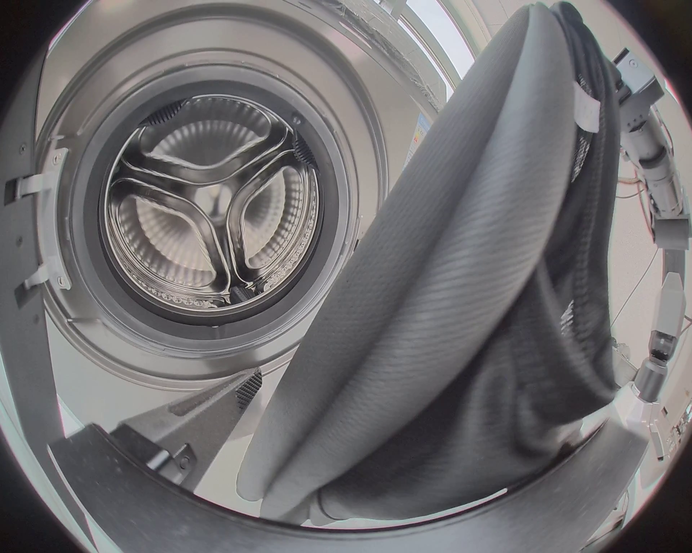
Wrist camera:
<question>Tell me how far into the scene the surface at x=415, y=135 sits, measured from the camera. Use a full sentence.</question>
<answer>The distance between the lens and the surface at x=415, y=135 is 0.249 meters.</answer>
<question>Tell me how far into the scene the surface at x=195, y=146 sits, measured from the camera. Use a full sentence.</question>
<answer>The distance between the lens and the surface at x=195, y=146 is 0.275 meters.</answer>
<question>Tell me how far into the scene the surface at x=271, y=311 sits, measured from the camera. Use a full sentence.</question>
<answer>The distance between the lens and the surface at x=271, y=311 is 0.267 meters.</answer>
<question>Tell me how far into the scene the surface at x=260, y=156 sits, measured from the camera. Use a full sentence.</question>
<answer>The distance between the lens and the surface at x=260, y=156 is 0.374 meters.</answer>
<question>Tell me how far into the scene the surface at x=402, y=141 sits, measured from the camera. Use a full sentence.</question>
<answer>The distance between the lens and the surface at x=402, y=141 is 0.240 meters.</answer>
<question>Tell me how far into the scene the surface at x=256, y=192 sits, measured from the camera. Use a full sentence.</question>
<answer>The distance between the lens and the surface at x=256, y=192 is 0.408 meters.</answer>
